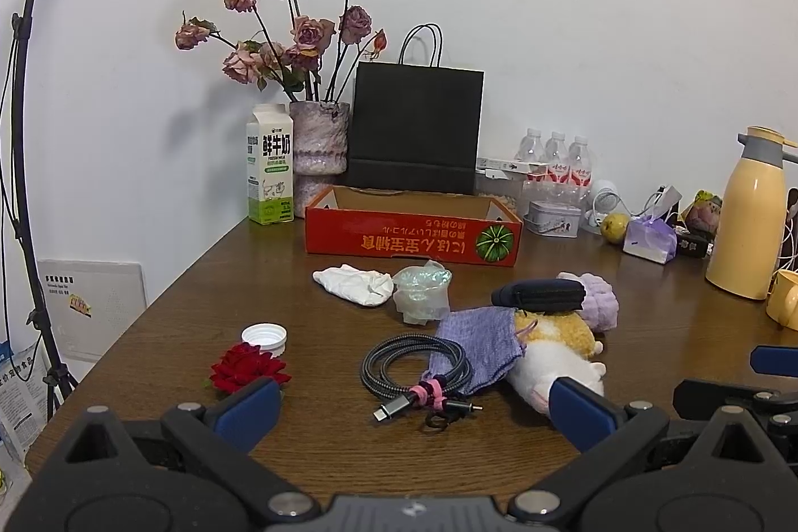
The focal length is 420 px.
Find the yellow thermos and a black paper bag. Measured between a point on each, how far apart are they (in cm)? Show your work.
Yellow thermos: pixel (751, 217), depth ≈ 57.0 cm
Black paper bag: pixel (415, 126), depth ≈ 80.0 cm
Offset in the image plane ≈ 62.8 cm
Depth offset = 80.0 - 57.0 = 23.0 cm
Distance = √(offset in the image plane² + depth offset²) = √(62.8² + 23.0²) = 66.9 cm
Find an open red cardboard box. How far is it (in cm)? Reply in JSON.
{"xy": [412, 234], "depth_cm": 62.1}
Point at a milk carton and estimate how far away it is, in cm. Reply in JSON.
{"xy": [271, 166], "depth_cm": 75.2}
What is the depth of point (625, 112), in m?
0.925
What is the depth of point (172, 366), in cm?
32.2
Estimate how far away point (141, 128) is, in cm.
83.1
